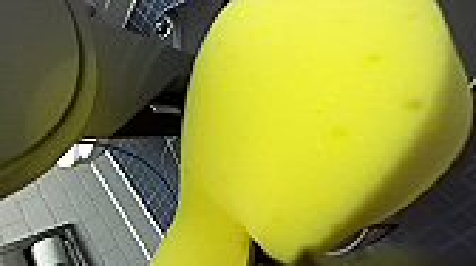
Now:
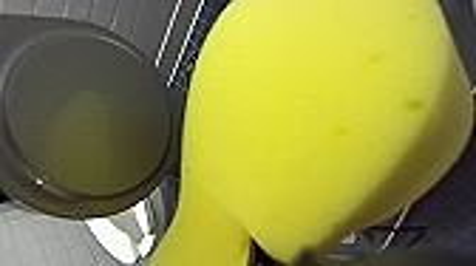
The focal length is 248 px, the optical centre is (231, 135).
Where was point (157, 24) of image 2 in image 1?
out of view
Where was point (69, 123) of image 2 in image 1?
out of view
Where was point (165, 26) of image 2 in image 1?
out of view
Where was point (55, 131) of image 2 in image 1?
out of view
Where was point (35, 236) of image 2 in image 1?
out of view
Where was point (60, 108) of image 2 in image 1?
out of view
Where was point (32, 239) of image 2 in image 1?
out of view
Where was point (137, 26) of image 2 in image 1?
out of view
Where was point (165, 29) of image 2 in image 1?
out of view
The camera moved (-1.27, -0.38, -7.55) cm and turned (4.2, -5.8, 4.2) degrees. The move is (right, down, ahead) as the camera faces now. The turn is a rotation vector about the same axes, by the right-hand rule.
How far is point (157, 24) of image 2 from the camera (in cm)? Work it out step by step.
In image 1: out of view, so can't triangulate
Estimated depth ≈ 122.1 cm
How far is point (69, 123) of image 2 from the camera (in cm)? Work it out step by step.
In image 1: out of view, so can't triangulate
Estimated depth ≈ 16.6 cm
